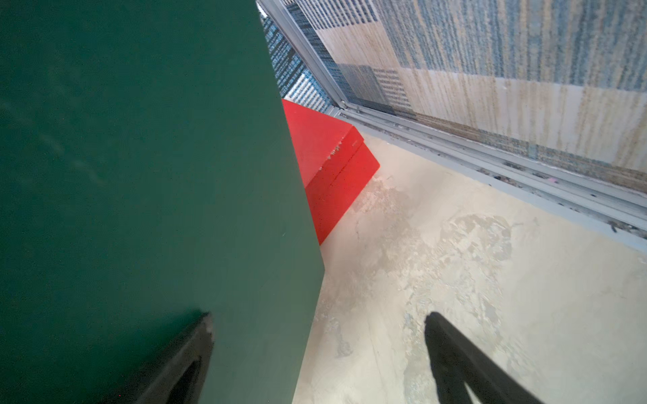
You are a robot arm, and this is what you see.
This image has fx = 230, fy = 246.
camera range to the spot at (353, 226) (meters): 0.437
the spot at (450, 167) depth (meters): 0.379
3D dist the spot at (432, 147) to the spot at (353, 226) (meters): 0.204
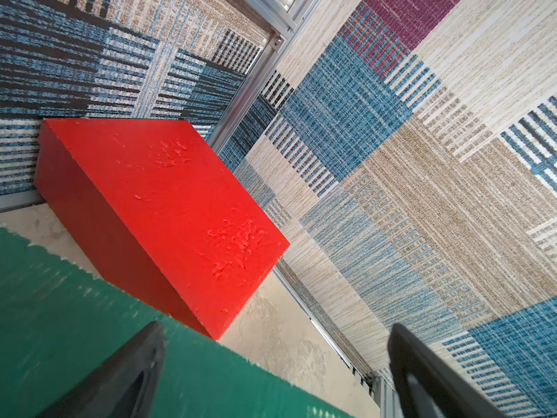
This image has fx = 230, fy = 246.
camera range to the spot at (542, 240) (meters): 0.409
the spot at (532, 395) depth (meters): 0.486
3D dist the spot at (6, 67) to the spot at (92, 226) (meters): 0.177
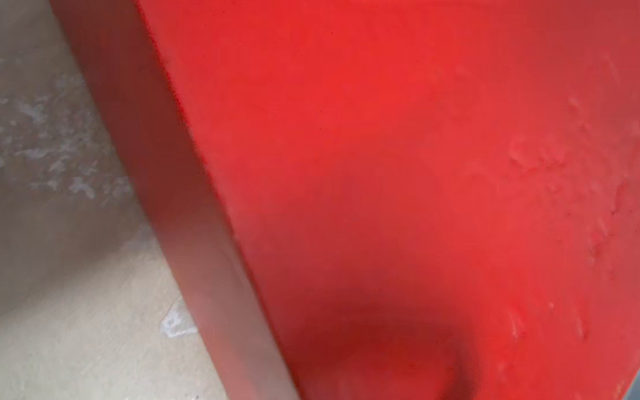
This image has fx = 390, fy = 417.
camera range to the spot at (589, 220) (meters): 0.137
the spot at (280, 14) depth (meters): 0.084
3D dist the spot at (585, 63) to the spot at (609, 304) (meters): 0.089
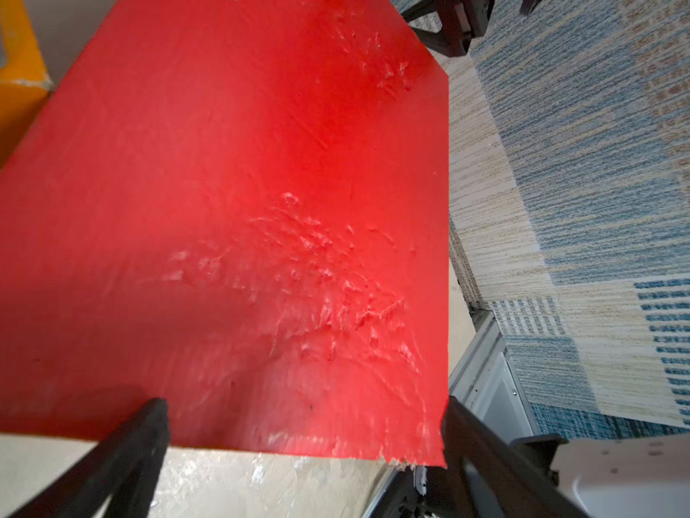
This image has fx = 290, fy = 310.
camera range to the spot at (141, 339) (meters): 0.089
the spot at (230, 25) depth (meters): 0.135
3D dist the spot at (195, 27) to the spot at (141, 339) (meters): 0.128
